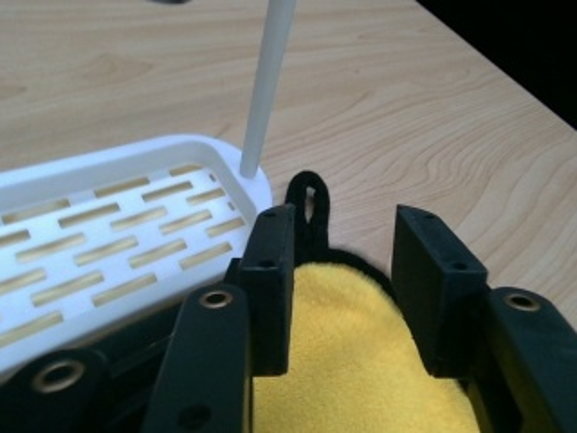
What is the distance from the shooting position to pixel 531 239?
22.4 cm

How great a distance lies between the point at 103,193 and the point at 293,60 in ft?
0.562

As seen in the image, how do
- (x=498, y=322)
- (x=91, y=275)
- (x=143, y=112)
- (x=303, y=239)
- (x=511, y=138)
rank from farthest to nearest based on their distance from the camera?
(x=511, y=138) → (x=143, y=112) → (x=303, y=239) → (x=91, y=275) → (x=498, y=322)

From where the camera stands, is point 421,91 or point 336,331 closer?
point 336,331

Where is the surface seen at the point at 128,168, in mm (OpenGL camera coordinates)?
(-66, 20, -167)

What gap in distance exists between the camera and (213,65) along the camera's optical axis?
9.90 inches

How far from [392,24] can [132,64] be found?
0.234 meters

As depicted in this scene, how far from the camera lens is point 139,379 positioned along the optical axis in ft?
0.210

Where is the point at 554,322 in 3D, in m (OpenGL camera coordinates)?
(0.043, -0.017, -0.061)

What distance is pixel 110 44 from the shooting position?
0.790ft

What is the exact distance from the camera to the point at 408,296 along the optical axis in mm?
92

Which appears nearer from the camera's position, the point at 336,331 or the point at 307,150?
the point at 336,331

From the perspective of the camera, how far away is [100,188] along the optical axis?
163mm

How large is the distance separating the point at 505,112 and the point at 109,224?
0.975 ft

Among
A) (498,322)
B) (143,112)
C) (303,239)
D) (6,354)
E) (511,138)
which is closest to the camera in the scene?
(498,322)

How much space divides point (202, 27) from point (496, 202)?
0.228 meters

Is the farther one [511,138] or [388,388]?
[511,138]

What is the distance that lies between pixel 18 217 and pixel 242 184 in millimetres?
83

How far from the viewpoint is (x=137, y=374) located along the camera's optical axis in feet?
0.210

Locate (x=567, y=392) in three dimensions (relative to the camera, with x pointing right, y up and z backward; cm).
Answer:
(3.6, -2.2, -4.8)

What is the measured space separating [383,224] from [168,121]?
127 millimetres

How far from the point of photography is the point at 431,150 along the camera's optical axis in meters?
0.252

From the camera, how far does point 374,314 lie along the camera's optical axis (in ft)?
0.517
